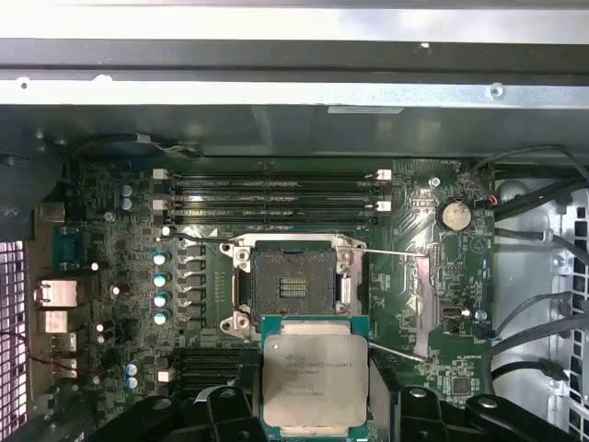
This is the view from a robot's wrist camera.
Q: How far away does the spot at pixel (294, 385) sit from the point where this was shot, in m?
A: 0.152 m.
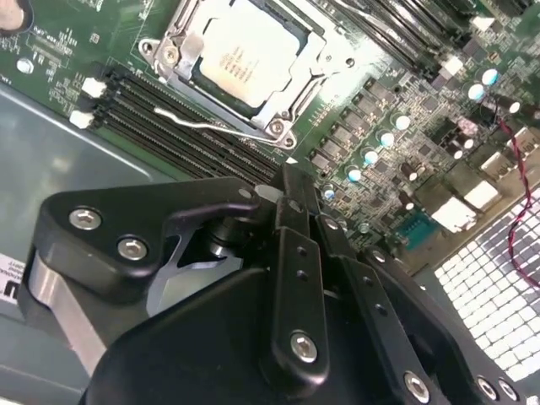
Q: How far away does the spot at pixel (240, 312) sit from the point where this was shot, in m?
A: 0.075 m.
